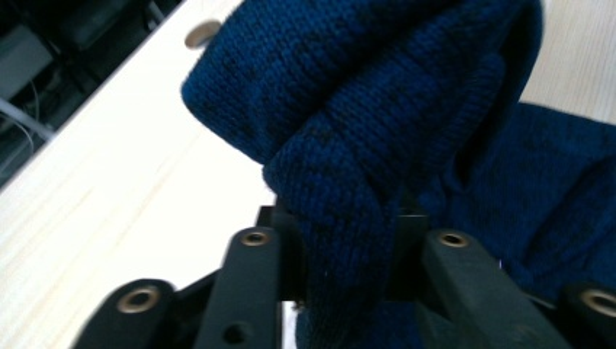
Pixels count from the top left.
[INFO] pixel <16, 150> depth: 1.546 m
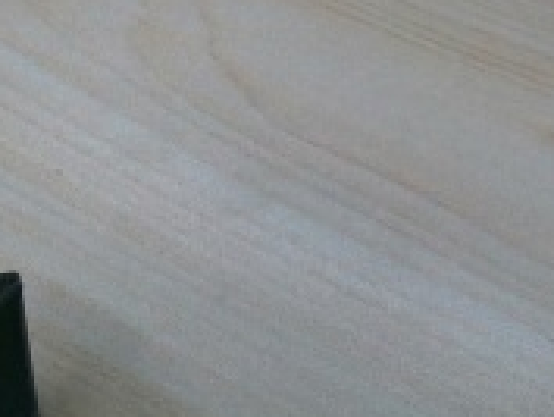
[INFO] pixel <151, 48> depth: 0.137 m
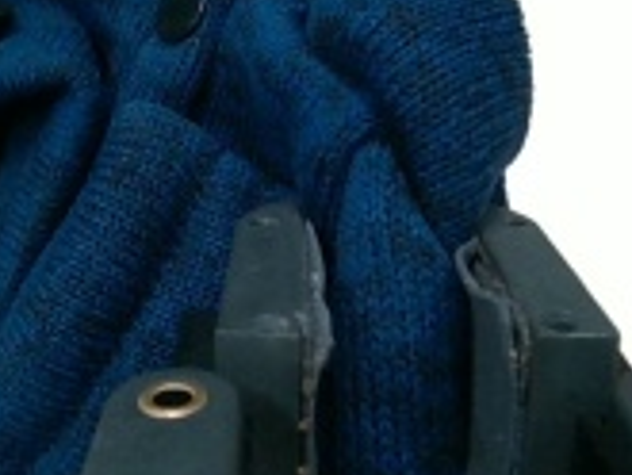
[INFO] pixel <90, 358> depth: 0.114 m
